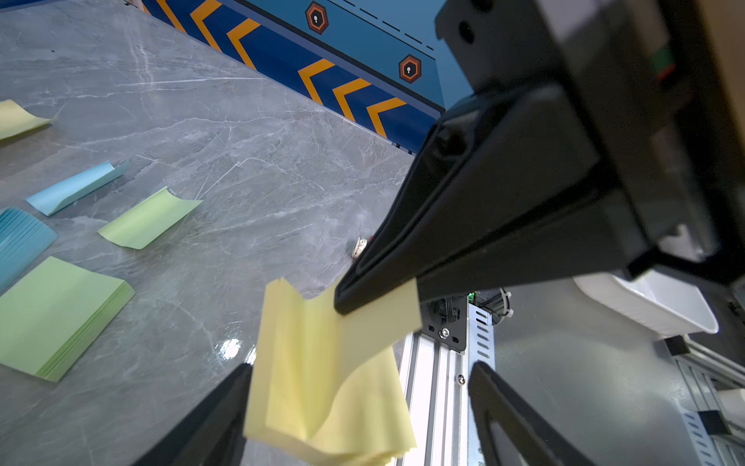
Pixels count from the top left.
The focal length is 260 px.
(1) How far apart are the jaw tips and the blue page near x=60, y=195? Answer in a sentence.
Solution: The blue page near x=60, y=195 is located 36.5 centimetres from the end effector's fingertips.
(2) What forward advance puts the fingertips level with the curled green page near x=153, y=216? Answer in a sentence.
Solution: Along the tool axis, the curled green page near x=153, y=216 sits beyond the tool tip by 20.8 centimetres.
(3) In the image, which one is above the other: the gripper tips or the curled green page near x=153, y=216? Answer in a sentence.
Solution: The curled green page near x=153, y=216 appears above the gripper tips in the image.
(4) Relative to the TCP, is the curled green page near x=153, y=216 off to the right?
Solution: No
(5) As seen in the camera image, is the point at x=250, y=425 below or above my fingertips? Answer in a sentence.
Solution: In the camera image, the point at x=250, y=425 is below the fingertips.
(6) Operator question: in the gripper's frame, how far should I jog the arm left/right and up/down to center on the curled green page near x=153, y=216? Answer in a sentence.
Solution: The in-plane displacement from the gripper axis to the curled green page near x=153, y=216 amounts to 23.8 centimetres left and 3.4 centimetres down.
